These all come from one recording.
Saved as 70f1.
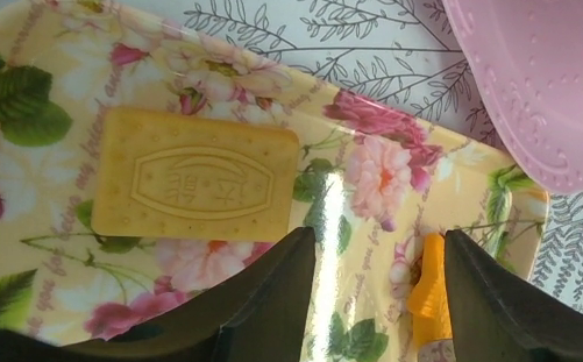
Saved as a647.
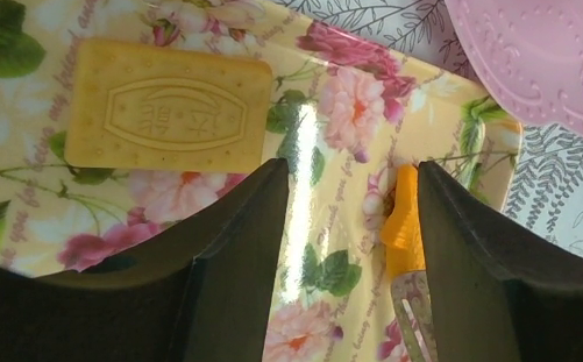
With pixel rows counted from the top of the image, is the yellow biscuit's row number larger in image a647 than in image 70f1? no
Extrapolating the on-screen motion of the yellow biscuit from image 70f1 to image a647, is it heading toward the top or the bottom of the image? the top
